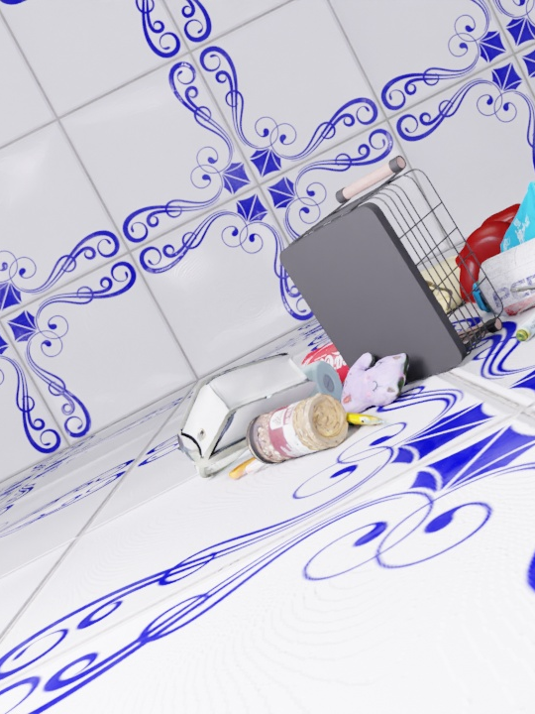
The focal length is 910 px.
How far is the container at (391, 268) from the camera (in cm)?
106.9
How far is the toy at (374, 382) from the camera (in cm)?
102.6
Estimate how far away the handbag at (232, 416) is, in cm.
106.4
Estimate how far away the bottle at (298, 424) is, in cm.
95.4
